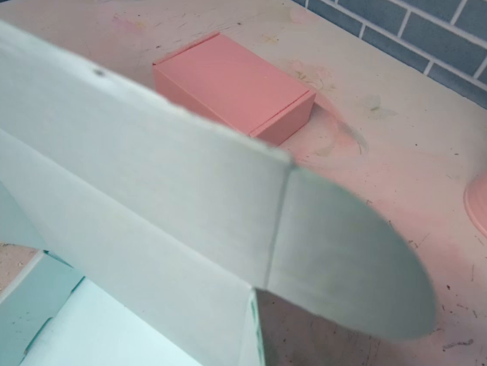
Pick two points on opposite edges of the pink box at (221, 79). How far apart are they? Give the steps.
Actual size ≈ 17.3 cm
Opposite edges: (169, 54), (306, 121)
Size in pixels = sqrt((306 - 169)^2 + (121 - 54)^2) = 153 px
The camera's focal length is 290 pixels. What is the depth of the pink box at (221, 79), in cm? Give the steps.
Distance = focal length * actual size / size in pixels = 290 * 17.3 / 153 = 32.8 cm
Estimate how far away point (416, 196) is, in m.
0.312
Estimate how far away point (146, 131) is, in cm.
6.2
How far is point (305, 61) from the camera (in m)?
0.427
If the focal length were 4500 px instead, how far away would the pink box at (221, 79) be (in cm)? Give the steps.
Distance = focal length * actual size / size in pixels = 4500 * 17.3 / 153 = 508.8 cm
